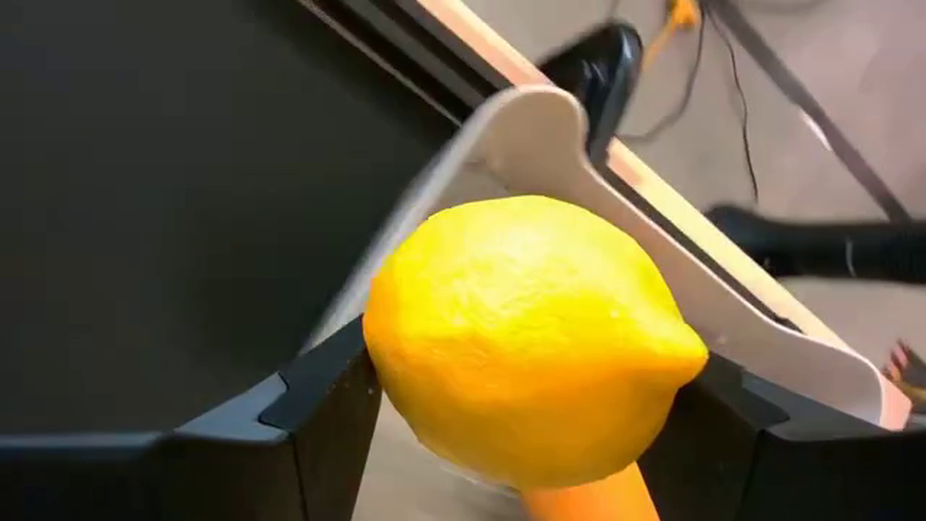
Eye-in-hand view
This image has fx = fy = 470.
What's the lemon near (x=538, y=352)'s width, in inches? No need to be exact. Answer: 2
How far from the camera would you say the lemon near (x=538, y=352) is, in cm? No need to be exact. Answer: 7
